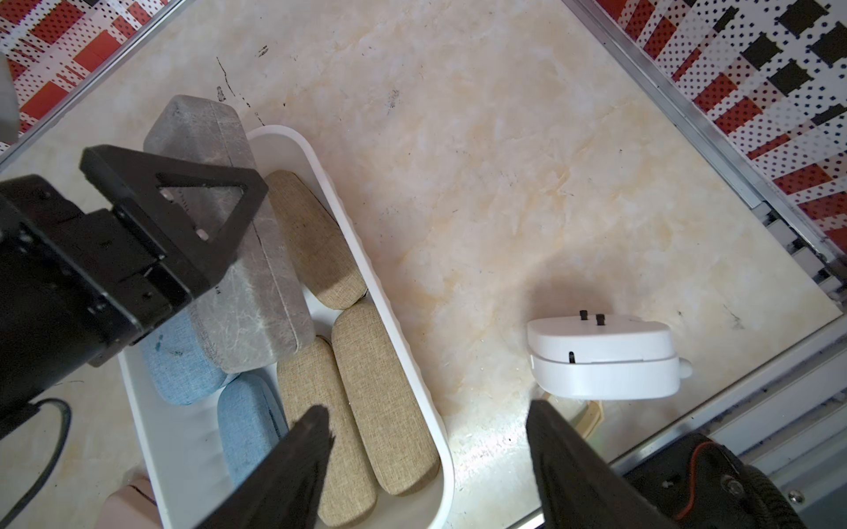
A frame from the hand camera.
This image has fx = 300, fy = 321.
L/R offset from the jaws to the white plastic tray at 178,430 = Left: 0.242 m
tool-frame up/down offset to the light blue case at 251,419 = Down: 0.171 m
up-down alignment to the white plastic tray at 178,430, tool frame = Down: 0.180 m
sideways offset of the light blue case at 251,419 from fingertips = Left: 0.170 m
